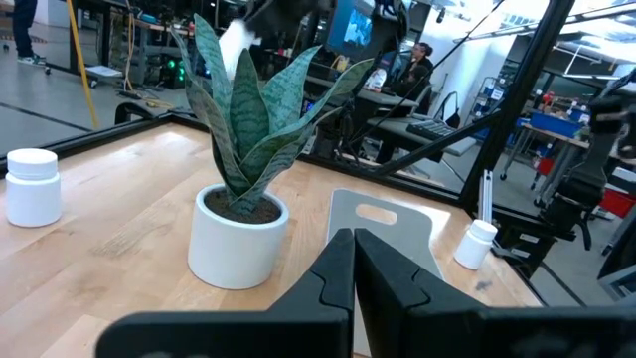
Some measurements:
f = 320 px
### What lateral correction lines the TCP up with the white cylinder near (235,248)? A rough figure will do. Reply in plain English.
9 centimeters to the left to line up with the white cylinder near (235,248).

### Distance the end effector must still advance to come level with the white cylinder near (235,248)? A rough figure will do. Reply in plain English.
Approx. 17 centimeters.

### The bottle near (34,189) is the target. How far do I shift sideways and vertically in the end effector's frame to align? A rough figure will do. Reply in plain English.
The sideways and vertical offset from the gripper's axis to the bottle near (34,189) is 29 centimeters to the left and 6 centimeters down.

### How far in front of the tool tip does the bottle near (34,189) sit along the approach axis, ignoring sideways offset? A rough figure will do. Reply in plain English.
The bottle near (34,189) is 19 centimeters ahead.

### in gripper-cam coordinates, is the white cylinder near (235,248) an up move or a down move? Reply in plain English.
Camera frame says down.

